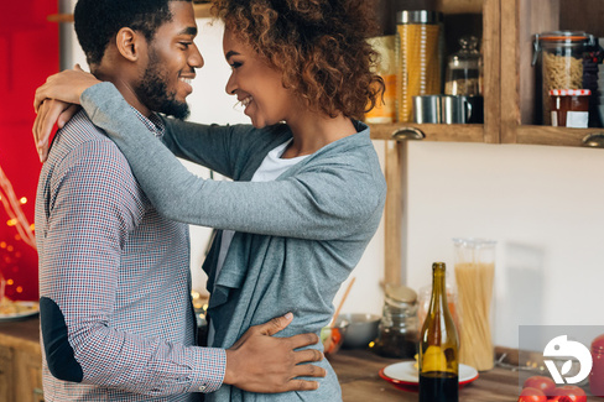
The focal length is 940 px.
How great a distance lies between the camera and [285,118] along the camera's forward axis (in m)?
1.70

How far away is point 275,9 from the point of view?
1627 millimetres

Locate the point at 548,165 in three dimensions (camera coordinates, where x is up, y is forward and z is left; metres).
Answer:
(0.09, 2.33, -0.62)

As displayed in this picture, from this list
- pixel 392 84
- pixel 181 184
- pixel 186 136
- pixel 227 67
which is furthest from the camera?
pixel 227 67

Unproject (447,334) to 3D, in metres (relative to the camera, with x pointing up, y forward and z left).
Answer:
(-0.29, 2.03, -0.31)

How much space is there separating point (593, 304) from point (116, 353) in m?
1.32

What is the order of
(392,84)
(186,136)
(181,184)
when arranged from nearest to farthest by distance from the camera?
(181,184) < (186,136) < (392,84)

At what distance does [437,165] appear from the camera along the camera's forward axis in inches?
101

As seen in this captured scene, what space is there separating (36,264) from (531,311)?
192cm

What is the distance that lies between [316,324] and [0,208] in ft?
6.79

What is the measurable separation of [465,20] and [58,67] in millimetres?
1766

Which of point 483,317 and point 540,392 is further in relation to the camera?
point 483,317

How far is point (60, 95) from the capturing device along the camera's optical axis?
154 centimetres

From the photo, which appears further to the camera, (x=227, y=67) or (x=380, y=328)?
(x=227, y=67)

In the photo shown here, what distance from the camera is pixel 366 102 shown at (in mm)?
1710

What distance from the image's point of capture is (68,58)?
3.58 metres

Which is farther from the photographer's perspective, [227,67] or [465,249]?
[227,67]

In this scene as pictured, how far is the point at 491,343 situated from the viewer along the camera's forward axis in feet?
7.77

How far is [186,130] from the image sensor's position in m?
1.96

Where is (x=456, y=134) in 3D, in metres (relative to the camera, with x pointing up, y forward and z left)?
(0.15, 2.11, -0.35)

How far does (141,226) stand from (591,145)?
0.92 m

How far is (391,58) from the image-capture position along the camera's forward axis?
2.34 metres

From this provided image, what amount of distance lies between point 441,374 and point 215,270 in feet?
1.98
